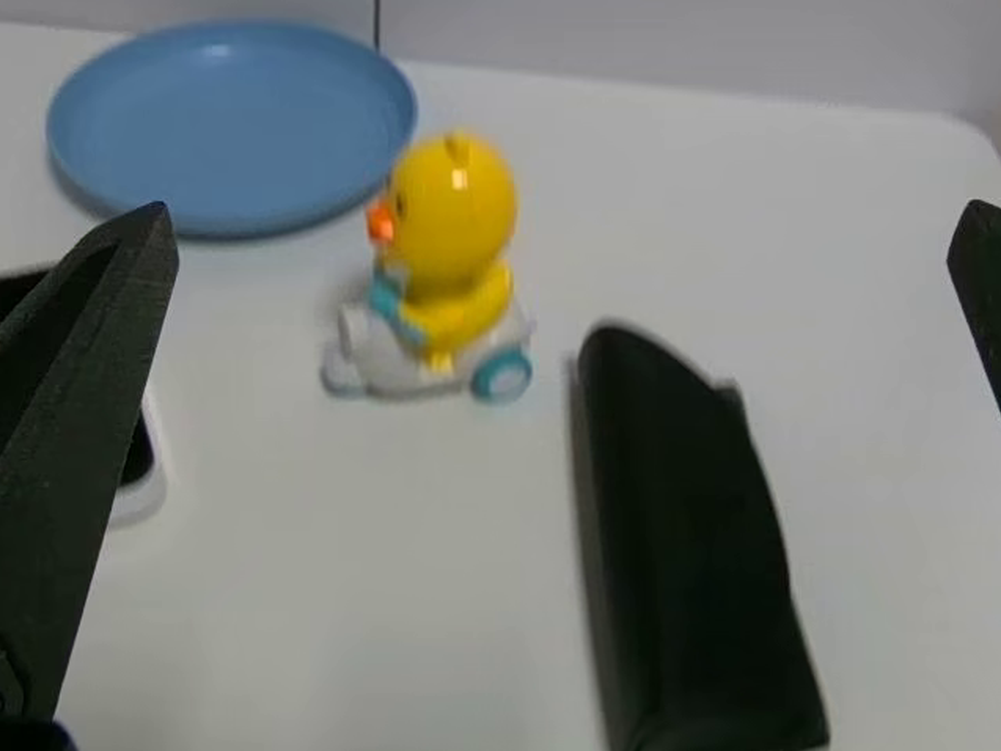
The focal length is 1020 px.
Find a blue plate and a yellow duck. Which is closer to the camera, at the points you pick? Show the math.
Blue plate: pixel (236, 120), depth ≈ 59.2 cm
Yellow duck: pixel (445, 211), depth ≈ 37.5 cm
Depths: 37.5 < 59.2
Closer to the camera: yellow duck
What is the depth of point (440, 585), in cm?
38.0
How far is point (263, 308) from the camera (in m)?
0.483
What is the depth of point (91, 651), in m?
0.352
